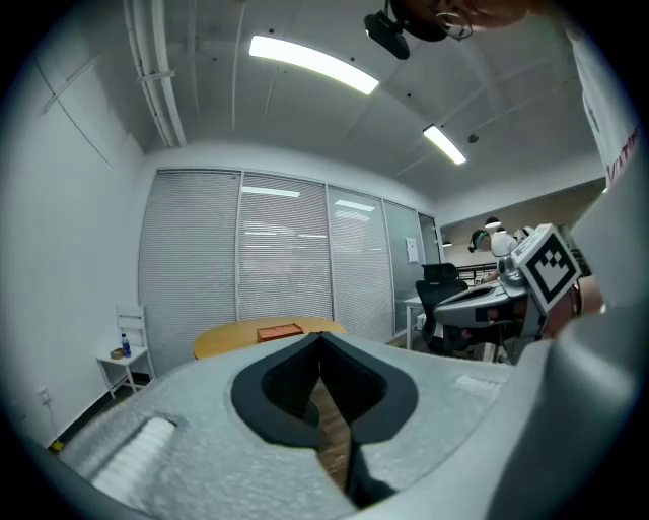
Q1. Find the depth of pixel column 255, row 342. In metres, please. A rough figure will do. Number only.
A1. 0.8

Q2. Is it pixel column 192, row 165 or the box that's closer to the camera? If something is missing from the image, reply skip.
A2. box

Q3. Pixel column 386, row 197 or pixel column 439, row 134: which one is farther away from the camera?
A3. pixel column 386, row 197

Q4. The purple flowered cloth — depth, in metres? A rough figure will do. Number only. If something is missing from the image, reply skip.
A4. skip

